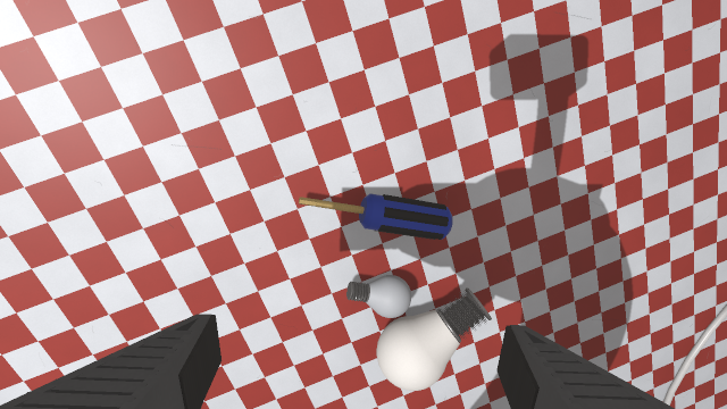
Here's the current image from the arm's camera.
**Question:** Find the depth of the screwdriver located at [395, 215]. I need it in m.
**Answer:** Roughly 0.238 m.

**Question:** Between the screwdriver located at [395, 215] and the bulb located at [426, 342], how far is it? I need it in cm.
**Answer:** Roughly 8.2 cm.

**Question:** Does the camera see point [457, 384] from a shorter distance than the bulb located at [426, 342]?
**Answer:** Nope

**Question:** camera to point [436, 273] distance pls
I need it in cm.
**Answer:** 28.3 cm from the camera.

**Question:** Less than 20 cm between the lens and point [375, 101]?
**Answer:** Nope

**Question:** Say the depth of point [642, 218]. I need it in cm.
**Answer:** I'd say 30.4 cm.

